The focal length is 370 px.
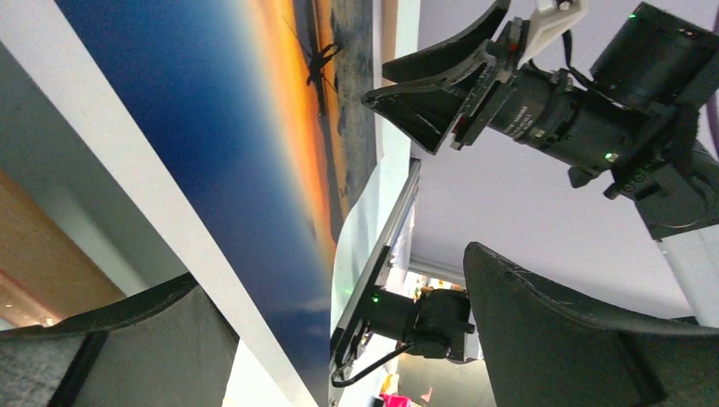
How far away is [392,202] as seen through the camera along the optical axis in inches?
22.43

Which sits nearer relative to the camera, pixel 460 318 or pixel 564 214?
pixel 460 318

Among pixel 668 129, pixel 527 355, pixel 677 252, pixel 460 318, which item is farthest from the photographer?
pixel 460 318

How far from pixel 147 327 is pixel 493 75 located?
0.247 meters

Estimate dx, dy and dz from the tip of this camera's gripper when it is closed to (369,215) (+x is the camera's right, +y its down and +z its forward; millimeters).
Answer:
(10, -4, 306)

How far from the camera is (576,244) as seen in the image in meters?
0.723

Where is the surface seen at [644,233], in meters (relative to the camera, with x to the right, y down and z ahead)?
(0.515, 0.054, 0.658)

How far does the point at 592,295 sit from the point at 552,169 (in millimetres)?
352

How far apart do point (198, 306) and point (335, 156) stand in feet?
0.689

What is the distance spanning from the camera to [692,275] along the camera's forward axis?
0.305 m

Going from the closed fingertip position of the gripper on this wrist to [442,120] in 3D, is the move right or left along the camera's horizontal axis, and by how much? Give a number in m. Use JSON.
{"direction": "right", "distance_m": 0.067}

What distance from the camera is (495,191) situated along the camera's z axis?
706 mm

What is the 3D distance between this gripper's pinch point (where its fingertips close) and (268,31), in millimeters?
115

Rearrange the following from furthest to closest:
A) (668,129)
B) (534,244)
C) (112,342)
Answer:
(534,244) > (668,129) > (112,342)

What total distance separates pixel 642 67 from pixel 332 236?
0.869ft

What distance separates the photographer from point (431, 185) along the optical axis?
75.0cm

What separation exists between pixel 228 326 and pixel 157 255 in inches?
2.19

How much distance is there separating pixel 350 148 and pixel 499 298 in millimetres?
238

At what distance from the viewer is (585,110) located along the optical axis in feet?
0.898

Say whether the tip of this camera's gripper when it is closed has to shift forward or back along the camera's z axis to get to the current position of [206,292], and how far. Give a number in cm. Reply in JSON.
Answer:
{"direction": "back", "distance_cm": 4.7}

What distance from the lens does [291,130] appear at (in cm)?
21.6

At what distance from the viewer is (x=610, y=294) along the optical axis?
0.779 meters

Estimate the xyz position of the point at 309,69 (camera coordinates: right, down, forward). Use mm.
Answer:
(-33, -82, 223)

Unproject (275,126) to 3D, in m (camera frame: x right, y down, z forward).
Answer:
(-0.047, -0.042, 0.199)

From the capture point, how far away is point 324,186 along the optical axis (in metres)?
0.284

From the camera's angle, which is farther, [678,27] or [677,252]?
[677,252]
